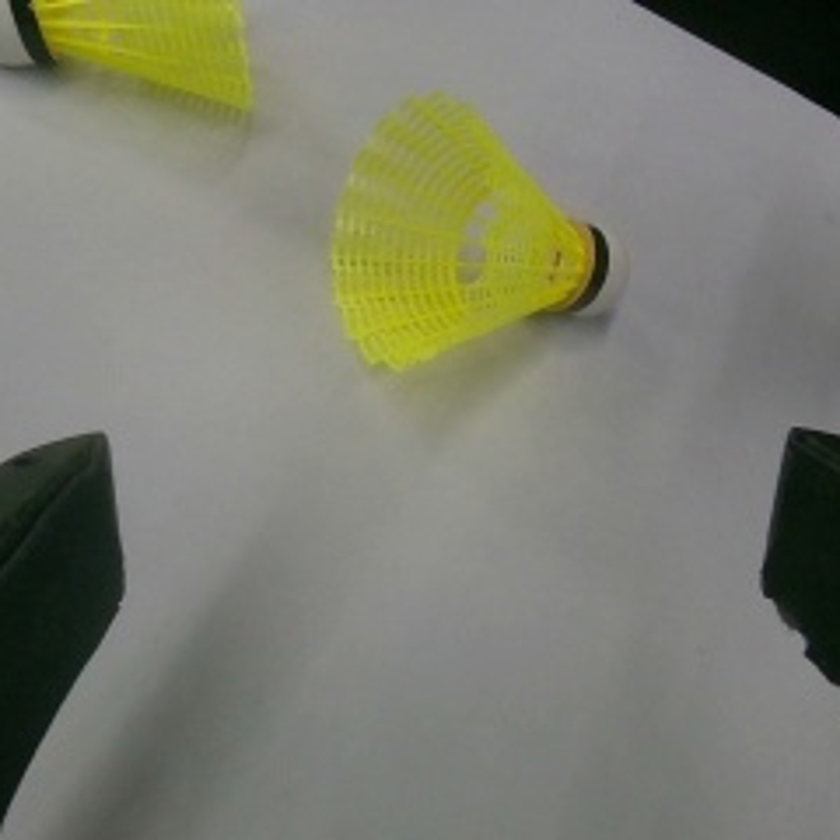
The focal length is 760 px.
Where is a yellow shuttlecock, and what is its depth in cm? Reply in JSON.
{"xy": [463, 253], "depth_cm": 21.1}
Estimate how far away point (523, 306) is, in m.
0.20
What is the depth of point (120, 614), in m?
0.15
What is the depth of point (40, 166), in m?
0.21
